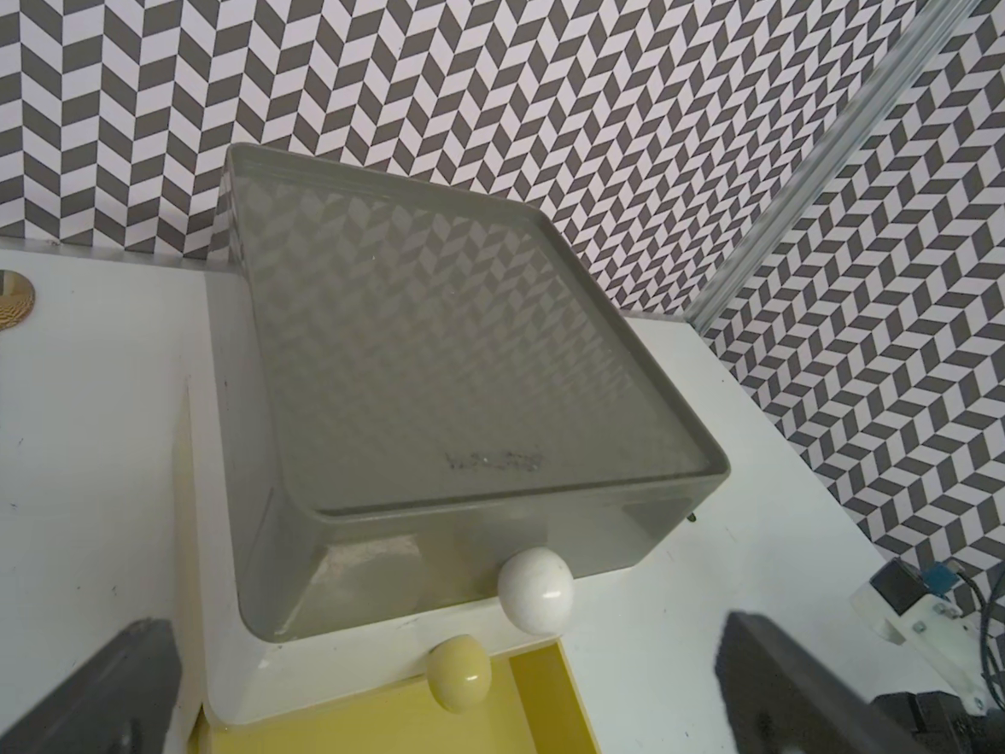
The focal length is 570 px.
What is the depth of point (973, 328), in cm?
66.2
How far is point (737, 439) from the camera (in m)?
0.70
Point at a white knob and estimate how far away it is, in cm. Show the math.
Pixel: (534, 578)
Endpoints: (498, 593), (574, 593)
Apparent size = 574 - 498 = 76 px
Physical size: about 2.8 cm
Depth = focal length * physical size / apparent size = 570 * 2.8 / 76 = 21.0 cm
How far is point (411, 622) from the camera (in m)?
0.23
